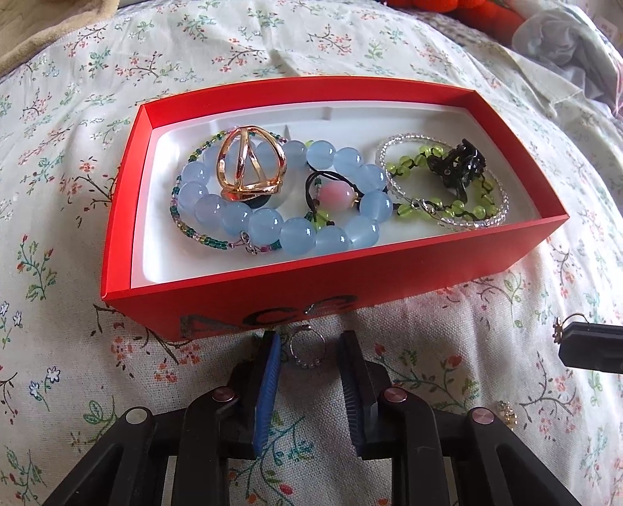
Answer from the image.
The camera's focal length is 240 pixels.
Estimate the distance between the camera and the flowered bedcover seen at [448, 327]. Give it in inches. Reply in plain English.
Approximately 4.6 inches.

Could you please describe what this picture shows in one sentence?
A gripper with two black jaws is reaching over a flower-patterned cloth towards a small ring, in front of a red box with a white interior that holds beaded bracelets and other jewellery.

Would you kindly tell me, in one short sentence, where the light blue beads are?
The light blue beads are in the red box.

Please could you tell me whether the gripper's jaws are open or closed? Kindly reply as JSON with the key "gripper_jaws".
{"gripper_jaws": "open"}

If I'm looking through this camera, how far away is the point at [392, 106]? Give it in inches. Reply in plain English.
Estimated at 4.9 inches.

